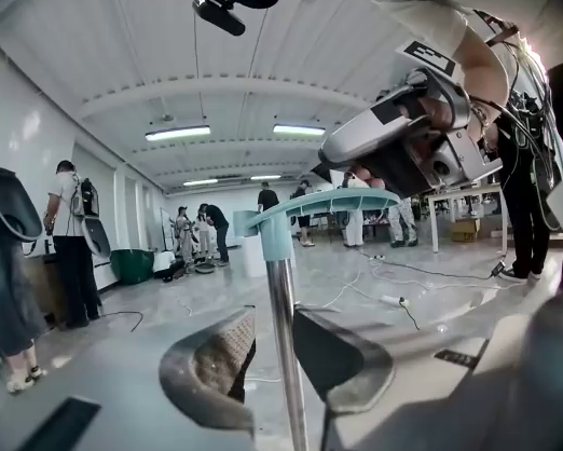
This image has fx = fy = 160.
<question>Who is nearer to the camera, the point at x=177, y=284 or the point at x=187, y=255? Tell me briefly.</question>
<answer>The point at x=177, y=284, I think.</answer>
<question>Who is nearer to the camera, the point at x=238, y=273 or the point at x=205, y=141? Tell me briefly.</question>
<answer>The point at x=238, y=273, I think.</answer>
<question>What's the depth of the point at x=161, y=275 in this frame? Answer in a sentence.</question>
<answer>It's about 263 cm away.</answer>
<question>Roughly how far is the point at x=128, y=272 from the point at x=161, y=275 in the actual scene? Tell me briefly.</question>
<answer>61 cm or so.</answer>
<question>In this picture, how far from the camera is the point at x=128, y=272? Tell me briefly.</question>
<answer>About 223 cm.</answer>
